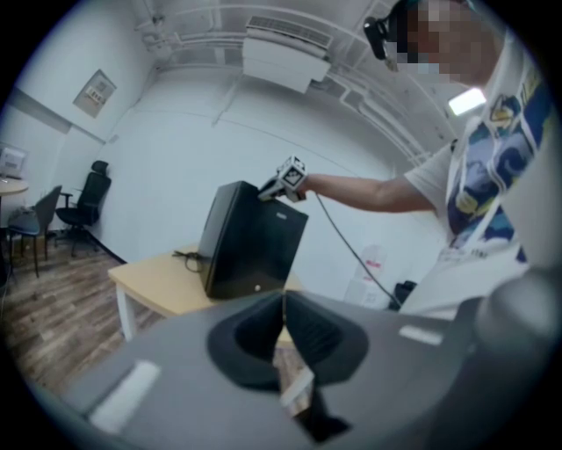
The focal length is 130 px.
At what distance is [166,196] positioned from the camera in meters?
1.175

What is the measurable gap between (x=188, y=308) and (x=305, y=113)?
219.0 cm

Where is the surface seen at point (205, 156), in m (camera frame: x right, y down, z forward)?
(-0.851, -0.759, 1.254)

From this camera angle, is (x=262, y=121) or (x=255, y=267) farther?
(x=262, y=121)

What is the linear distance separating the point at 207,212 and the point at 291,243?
3.460ft

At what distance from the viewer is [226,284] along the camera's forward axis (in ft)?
1.537

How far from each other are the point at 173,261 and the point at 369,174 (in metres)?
2.301

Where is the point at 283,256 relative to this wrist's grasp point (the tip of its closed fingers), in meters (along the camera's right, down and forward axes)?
(-0.005, 0.096, 0.516)

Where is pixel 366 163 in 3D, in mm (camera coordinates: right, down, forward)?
(1207, -884, 1621)

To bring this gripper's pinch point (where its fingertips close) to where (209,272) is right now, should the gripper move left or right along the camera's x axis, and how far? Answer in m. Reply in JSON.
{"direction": "left", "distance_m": 0.287}

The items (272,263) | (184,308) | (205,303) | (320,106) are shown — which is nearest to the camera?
(184,308)

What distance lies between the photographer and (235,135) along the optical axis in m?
1.313

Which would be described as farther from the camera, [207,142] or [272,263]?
[207,142]

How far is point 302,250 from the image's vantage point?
143.5cm

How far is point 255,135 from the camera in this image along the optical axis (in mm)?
1355

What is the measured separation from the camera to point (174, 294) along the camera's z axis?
38.1cm

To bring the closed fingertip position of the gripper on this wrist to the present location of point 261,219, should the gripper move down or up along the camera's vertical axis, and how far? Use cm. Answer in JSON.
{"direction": "up", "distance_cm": 7.7}

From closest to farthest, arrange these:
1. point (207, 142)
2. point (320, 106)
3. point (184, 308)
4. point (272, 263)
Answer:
point (184, 308), point (272, 263), point (207, 142), point (320, 106)

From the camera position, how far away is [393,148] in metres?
1.729

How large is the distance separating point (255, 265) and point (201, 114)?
6.248 feet

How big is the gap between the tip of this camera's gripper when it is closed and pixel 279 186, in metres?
0.377

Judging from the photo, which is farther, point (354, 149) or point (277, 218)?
point (354, 149)

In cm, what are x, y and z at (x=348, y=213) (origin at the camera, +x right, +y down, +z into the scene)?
(81.3, -15.0, 154.3)

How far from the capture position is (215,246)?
459 mm

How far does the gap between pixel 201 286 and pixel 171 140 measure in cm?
175.3

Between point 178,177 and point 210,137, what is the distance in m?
0.586

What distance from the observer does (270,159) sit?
139.0 centimetres
